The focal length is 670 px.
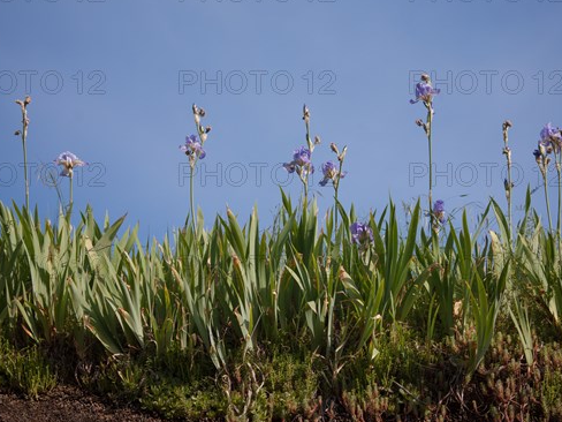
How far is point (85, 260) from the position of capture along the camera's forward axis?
476 cm

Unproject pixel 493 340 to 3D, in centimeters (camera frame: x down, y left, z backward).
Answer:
(78, -127, -401)

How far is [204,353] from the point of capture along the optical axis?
414cm

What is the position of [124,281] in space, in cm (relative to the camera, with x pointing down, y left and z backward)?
(47, 103, -445)

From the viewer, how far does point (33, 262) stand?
4.52 meters

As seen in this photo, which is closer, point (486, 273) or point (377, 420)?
point (377, 420)

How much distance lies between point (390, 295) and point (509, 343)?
2.49 ft

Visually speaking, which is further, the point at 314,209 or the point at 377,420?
the point at 314,209

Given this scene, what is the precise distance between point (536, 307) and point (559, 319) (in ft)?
0.71

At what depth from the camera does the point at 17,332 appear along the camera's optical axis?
4.64 m

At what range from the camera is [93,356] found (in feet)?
14.4

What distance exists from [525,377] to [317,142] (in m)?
2.00

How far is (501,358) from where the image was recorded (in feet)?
12.9

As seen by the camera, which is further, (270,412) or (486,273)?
(486,273)

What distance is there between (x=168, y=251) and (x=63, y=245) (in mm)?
735

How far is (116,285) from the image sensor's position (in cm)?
430

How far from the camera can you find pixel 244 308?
159 inches

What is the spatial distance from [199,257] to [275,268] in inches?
20.5

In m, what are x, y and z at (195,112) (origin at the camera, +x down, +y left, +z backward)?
(-0.70, 0.61, -4.75)

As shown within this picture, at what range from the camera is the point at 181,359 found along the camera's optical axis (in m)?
4.13

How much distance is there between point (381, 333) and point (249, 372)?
0.83 metres
